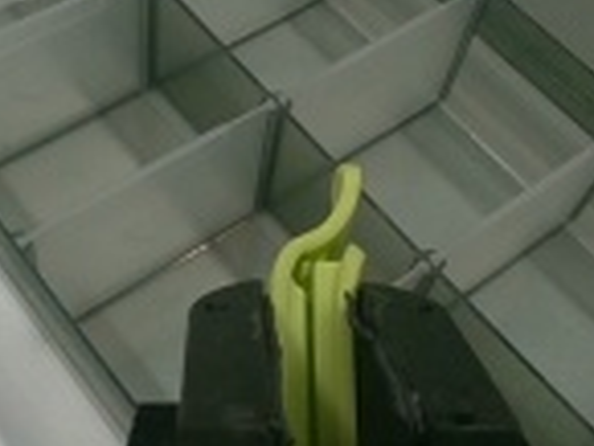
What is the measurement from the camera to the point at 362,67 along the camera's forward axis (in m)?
0.20

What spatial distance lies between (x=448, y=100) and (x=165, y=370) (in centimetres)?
11.1

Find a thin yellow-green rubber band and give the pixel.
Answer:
(313,431)

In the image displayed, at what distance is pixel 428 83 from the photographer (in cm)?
23.6

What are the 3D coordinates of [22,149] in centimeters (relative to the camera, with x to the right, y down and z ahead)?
(-7.0, -1.8, 22.3)

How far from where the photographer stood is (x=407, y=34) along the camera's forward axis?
0.21 meters

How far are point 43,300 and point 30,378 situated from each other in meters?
0.04

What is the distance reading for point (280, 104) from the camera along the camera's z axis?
19.0cm

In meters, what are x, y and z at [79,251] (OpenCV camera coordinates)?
(-0.044, 0.006, 0.179)

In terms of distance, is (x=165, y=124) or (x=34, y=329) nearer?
(x=34, y=329)

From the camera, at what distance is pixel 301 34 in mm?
259

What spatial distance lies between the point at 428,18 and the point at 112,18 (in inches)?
2.86

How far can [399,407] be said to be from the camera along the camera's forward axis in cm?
7.2

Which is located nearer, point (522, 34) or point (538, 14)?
point (522, 34)

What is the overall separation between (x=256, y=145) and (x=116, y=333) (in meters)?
0.05

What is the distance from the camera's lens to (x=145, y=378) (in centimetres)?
19.5

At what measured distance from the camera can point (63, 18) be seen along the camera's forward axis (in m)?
0.20
